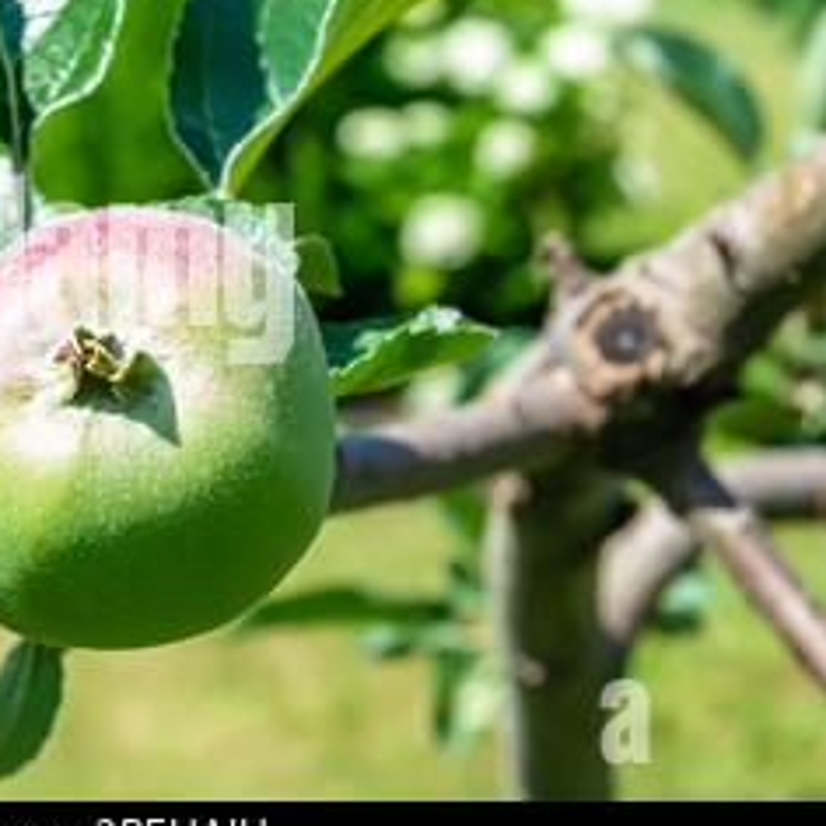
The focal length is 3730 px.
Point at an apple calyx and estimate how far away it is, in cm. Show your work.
Location: (99, 365)
Edges: (54, 355), (141, 372)
Size in the image = sqrt((141 - 54)**2 + (372 - 355)**2) = 89 px
Real size ~ 1.2 cm
Distance = focal length * real size / size in the image = 3730 * 1.2 / 89 = 50.3 cm
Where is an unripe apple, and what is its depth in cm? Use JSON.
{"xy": [117, 432], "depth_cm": 48.2}
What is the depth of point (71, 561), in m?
0.484
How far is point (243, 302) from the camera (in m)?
0.496
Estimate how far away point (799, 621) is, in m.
0.638
